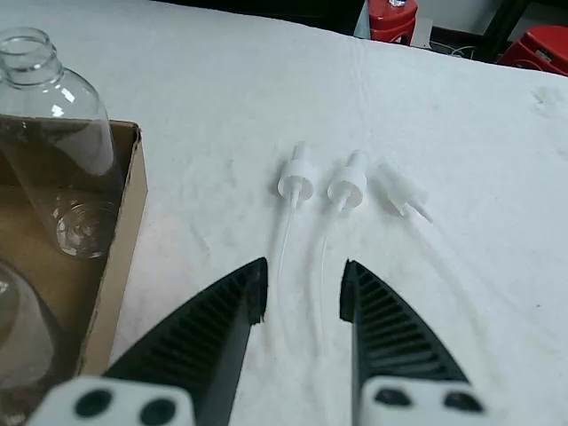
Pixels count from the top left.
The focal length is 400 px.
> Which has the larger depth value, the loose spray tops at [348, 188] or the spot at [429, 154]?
the spot at [429, 154]
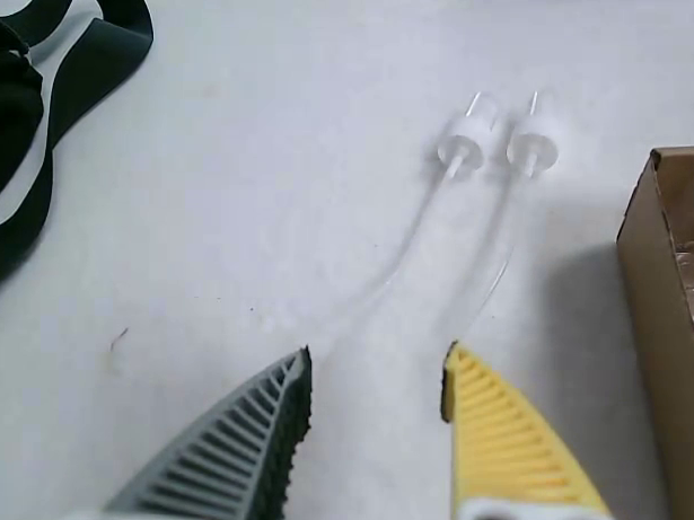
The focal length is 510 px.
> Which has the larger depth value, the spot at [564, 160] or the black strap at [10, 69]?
the black strap at [10, 69]
